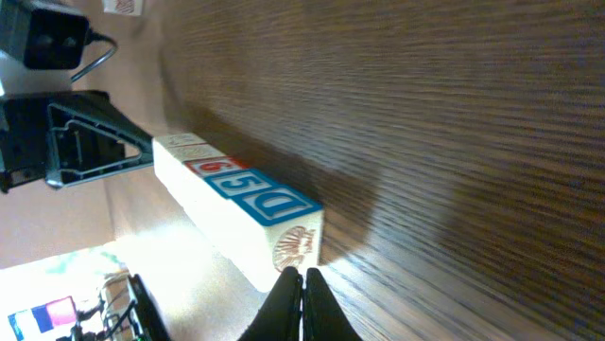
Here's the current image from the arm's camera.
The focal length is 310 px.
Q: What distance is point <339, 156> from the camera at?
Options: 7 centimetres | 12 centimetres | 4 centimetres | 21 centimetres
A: 12 centimetres
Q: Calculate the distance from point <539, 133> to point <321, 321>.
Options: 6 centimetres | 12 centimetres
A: 6 centimetres
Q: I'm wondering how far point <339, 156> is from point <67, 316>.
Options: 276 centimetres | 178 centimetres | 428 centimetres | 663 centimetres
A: 276 centimetres
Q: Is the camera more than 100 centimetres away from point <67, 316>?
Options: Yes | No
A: Yes
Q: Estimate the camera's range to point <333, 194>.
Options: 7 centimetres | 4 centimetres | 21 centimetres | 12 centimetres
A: 12 centimetres
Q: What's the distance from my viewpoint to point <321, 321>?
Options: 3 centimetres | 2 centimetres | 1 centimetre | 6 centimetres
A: 6 centimetres
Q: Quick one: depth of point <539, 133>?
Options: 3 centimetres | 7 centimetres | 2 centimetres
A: 7 centimetres
